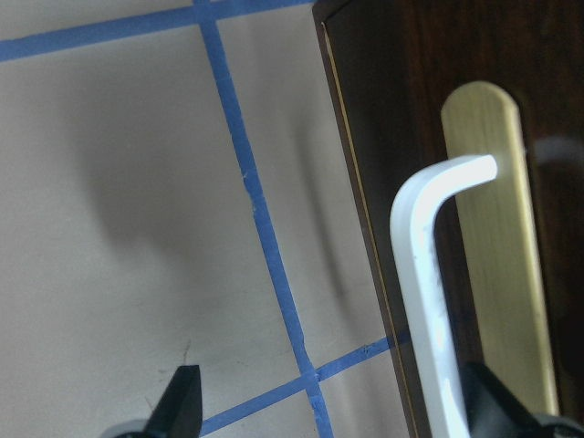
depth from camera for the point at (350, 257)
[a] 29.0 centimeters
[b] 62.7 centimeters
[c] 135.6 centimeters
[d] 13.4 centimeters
[a] 29.0 centimeters
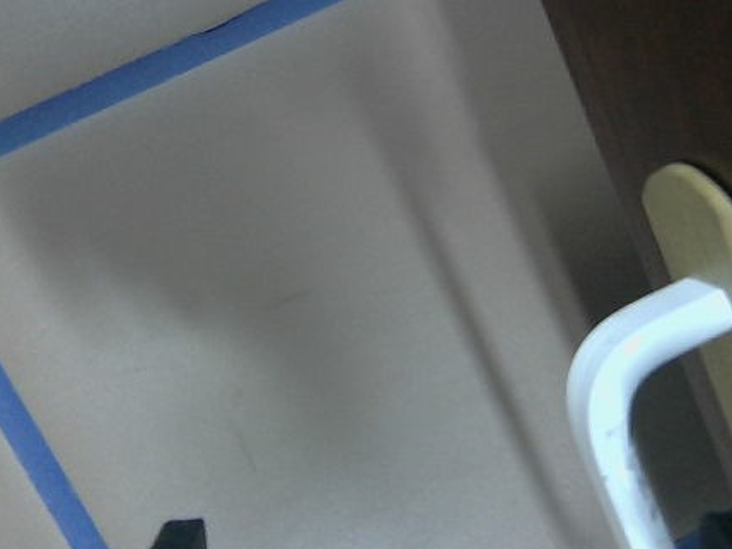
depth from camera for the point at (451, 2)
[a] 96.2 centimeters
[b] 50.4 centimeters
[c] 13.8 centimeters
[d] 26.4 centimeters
[d] 26.4 centimeters
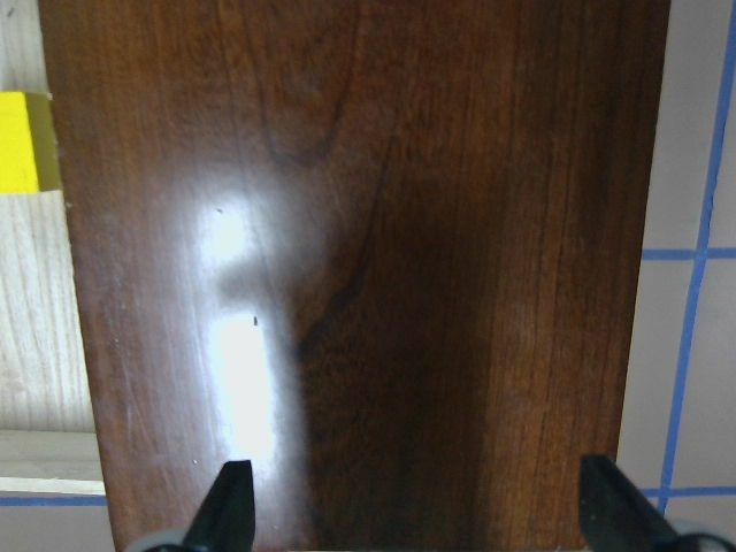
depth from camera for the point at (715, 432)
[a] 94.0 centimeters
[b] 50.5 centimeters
[b] 50.5 centimeters
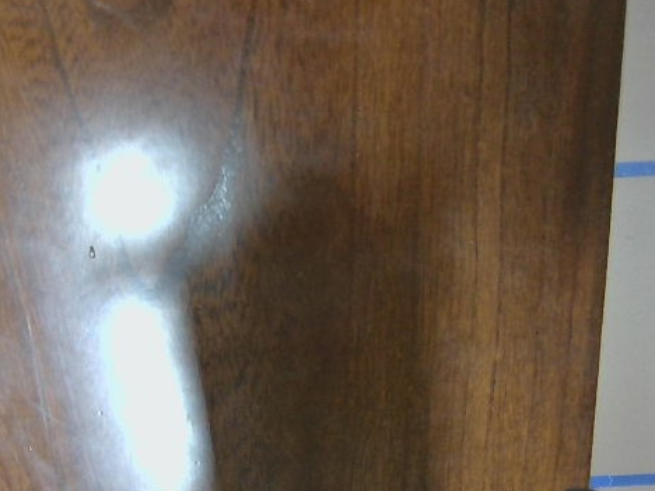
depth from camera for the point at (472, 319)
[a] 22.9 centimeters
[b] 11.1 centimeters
[a] 22.9 centimeters
